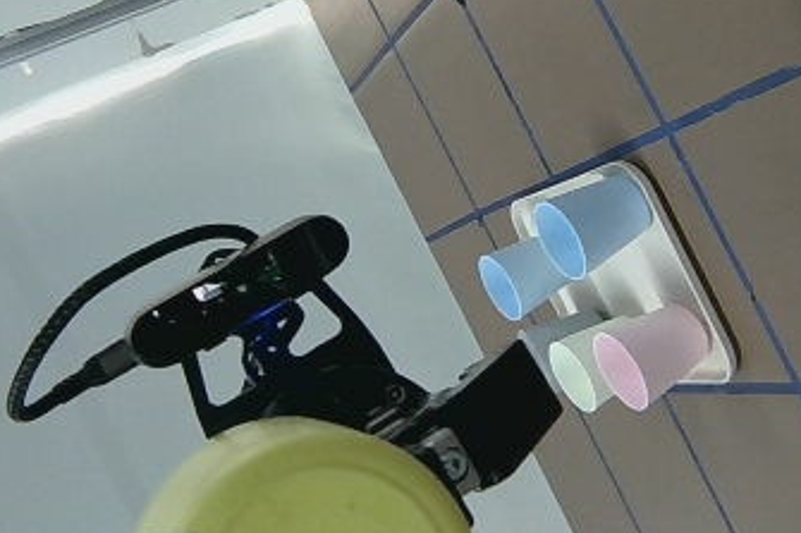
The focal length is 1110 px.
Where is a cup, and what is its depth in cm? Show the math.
Pixel: (589, 223)
Edges: (546, 247), (647, 197)
Span in pixels = √((647 - 546)² + (247 - 197)²) = 113 px
Physical span ≈ 10.1 cm
Depth = focal length × physical span / span in pixels = 1110 × 10.1 / 113 = 99.2 cm
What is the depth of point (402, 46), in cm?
135.3
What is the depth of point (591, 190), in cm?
98.5
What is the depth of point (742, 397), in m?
1.005
